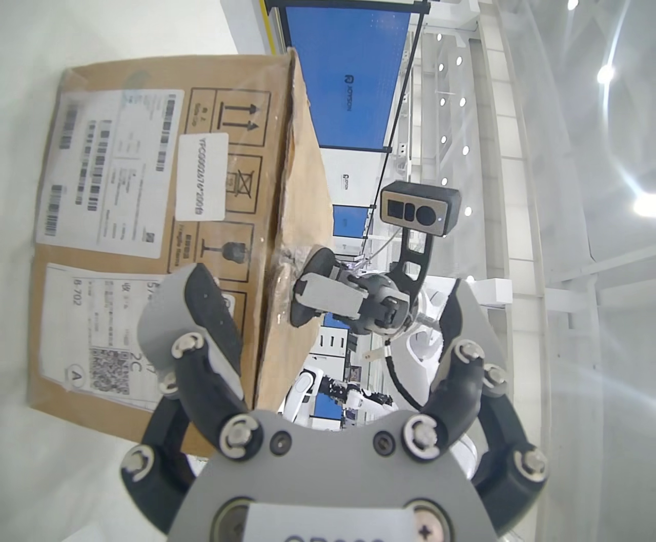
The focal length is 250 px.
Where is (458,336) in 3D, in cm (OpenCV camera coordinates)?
(4.6, 2.4, 9.0)

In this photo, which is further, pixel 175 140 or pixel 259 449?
pixel 175 140

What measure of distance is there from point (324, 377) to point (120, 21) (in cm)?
250.2

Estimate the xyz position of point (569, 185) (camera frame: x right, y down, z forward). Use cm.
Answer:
(395.5, -143.5, 386.8)

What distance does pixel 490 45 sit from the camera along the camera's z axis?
469.8cm

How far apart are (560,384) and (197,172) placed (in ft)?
19.805

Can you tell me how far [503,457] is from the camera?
0.063m

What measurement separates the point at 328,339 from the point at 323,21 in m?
3.083

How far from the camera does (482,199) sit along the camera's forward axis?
4.973 metres

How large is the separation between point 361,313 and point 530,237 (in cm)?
576.2

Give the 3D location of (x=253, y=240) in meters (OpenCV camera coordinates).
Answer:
(-0.043, -0.016, 0.131)

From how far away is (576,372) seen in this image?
150.27 inches

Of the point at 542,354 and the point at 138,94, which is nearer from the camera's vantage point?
the point at 138,94

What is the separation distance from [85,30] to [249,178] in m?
0.173

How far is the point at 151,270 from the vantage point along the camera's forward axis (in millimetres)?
131

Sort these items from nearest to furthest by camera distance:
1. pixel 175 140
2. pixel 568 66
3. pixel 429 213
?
pixel 175 140 → pixel 429 213 → pixel 568 66

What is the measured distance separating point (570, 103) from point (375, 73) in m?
4.053

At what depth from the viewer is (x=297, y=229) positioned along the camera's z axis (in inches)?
6.64

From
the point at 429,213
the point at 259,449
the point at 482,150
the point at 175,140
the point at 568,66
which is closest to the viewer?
the point at 259,449

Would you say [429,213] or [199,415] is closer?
[199,415]

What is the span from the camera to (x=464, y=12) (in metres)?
4.381

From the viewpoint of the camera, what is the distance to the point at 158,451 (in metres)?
0.065

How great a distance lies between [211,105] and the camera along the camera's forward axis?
0.130 meters
